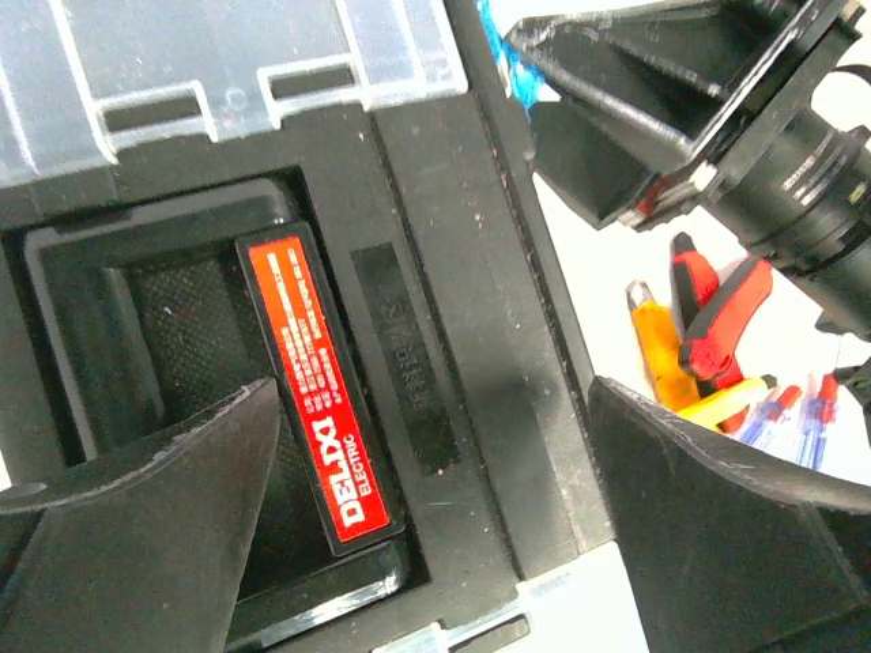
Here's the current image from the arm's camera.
[request] The small red label at x=282, y=272: how far in front of the fingers, along the direction the hand points?
[reply] Approx. 1.0 inches
[request] Is the target, the small red label at x=282, y=272, left or right of where the fingers are?
[reply] Left
